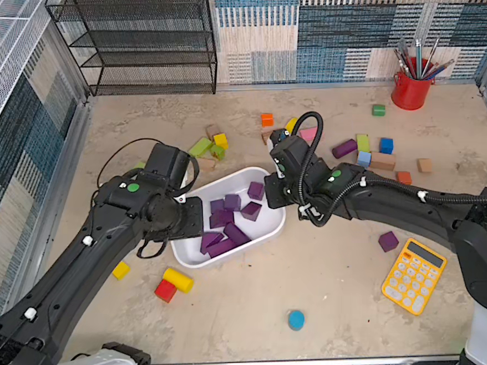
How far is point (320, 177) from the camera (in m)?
0.70
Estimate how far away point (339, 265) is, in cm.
89.2
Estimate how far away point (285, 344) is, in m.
0.81
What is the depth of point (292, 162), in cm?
70.0
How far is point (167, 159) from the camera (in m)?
0.64
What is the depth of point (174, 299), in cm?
85.9
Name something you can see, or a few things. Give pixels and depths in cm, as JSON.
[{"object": "purple cube by calculator", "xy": [388, 243], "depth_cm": 90.7}, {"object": "red pen cup", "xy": [410, 94], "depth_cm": 116.8}, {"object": "yellow cylinder block", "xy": [186, 284], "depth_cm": 85.5}, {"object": "red cube block", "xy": [166, 290], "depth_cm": 85.9}, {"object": "blue round block", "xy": [297, 319], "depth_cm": 81.3}, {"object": "yellow calculator", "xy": [412, 281], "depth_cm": 86.2}]
